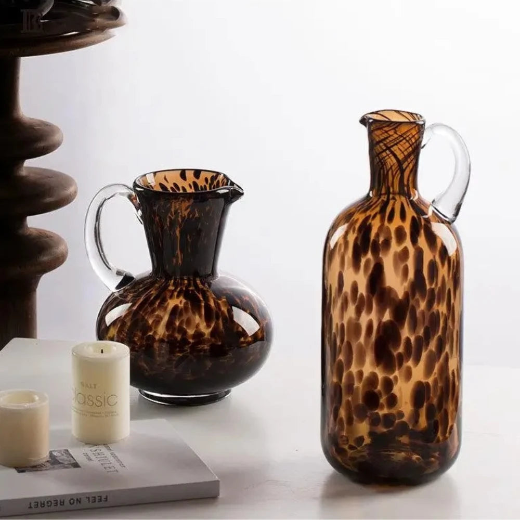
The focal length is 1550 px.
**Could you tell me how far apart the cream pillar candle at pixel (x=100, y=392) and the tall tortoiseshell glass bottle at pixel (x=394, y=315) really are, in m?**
approximately 0.246 metres

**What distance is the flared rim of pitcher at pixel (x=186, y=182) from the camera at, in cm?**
approximately 136.7 centimetres

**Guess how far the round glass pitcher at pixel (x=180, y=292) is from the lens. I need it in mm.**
approximately 1312 millimetres

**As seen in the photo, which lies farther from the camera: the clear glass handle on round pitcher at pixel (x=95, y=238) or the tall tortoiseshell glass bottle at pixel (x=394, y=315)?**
the clear glass handle on round pitcher

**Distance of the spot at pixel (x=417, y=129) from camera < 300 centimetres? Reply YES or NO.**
YES

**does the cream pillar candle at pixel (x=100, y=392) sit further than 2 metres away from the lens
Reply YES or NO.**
NO

